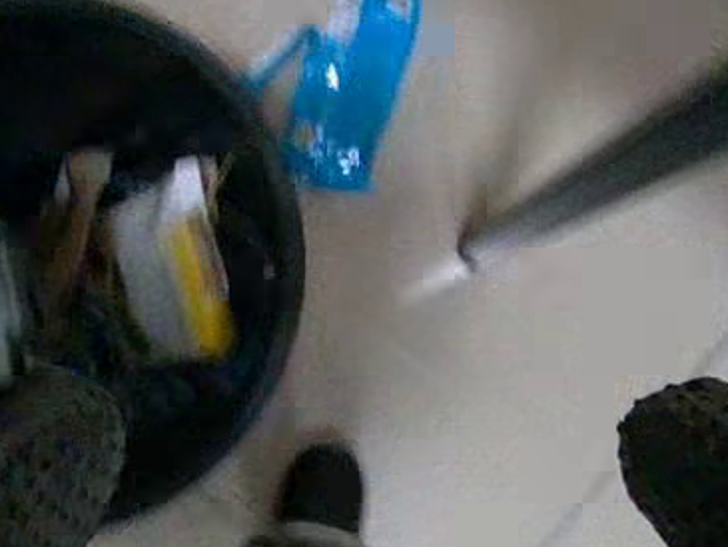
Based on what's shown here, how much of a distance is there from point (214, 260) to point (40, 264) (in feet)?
0.47

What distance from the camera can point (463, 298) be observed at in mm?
609

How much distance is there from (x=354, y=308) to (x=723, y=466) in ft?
1.72

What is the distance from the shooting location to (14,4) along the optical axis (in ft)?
1.24

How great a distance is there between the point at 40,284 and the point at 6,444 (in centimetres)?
48.0

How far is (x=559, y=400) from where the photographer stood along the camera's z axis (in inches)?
23.98

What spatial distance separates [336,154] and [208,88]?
0.19 m

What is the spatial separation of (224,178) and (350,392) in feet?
0.70

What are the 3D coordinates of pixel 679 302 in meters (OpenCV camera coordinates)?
(0.237, 0.023, 0.618)

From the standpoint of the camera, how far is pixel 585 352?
0.61m

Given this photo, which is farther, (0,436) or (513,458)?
(513,458)

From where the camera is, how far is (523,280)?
61.2 cm

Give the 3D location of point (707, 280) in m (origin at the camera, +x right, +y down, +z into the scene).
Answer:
(0.259, 0.006, 0.621)

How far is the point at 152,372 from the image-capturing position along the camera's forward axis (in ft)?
1.66

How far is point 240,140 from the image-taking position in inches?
17.02

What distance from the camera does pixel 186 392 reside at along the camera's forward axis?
500 mm

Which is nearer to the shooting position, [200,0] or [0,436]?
[0,436]

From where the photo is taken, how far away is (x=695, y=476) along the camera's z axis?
9.0 centimetres

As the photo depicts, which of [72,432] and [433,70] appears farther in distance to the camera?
[433,70]

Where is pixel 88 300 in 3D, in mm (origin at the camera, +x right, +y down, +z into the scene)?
(-187, 18, 529)

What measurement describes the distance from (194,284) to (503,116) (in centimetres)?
28.8
